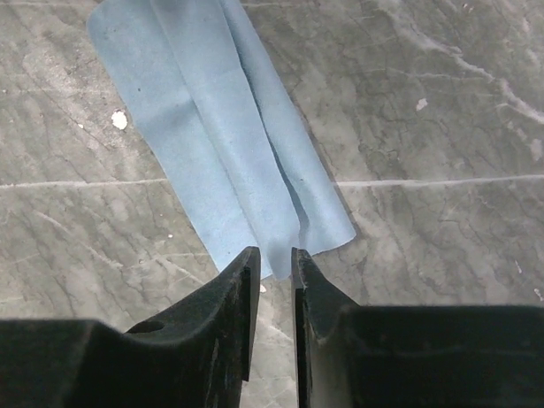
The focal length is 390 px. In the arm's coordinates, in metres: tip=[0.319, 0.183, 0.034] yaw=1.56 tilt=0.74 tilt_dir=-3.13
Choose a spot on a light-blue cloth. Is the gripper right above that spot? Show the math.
Light-blue cloth: at (180, 49)
Where the gripper would land: (277, 250)
Offset right in the picture ~ -0.039 m
Offset up in the picture ~ 0.082 m
Picture right, in the arm's axes = (cos(yaw), sin(yaw)) = (cos(1.56), sin(1.56)) = (0.011, 1.000)
Picture up, in the arm's axes = (-sin(yaw), cos(yaw)) = (-1.000, 0.011)
Move = offset right * picture right + offset up * picture up = -0.039 * (0.011, 1.000) + 0.082 * (-1.000, 0.011) = (-0.082, -0.038) m
Goal = tip + move = (0.319, 0.183) + (-0.082, -0.038) = (0.237, 0.145) m
Length of the move = sqrt((-0.082)**2 + (-0.038)**2) = 0.090 m
Lined up (within 0.02 m)? 0.090 >= 0.02, so no
